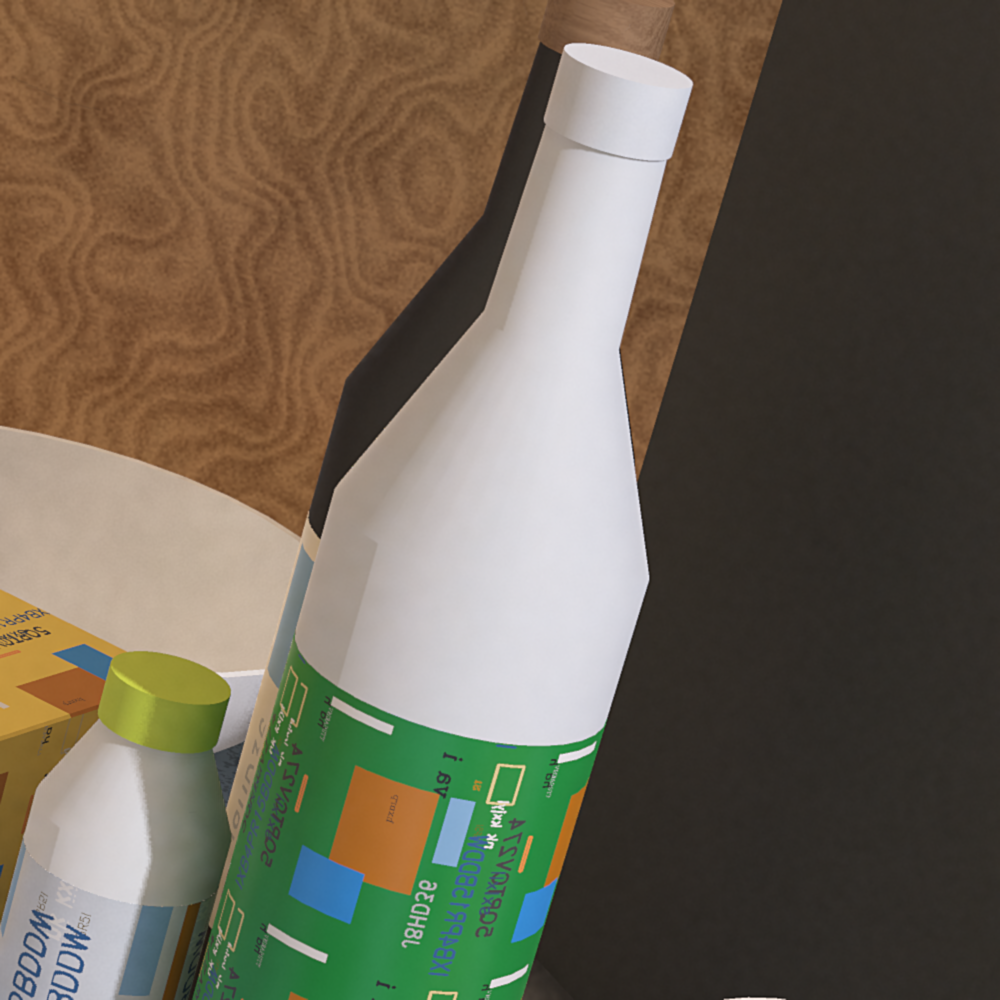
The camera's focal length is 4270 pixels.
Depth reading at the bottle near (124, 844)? 102.0cm
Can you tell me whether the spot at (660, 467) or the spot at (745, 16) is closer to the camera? The spot at (660, 467)
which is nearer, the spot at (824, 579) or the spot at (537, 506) The spot at (537, 506)
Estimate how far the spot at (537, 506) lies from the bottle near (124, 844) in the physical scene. 14.0cm
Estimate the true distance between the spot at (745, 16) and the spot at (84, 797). 64.1cm
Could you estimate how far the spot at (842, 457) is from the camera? 112.8cm
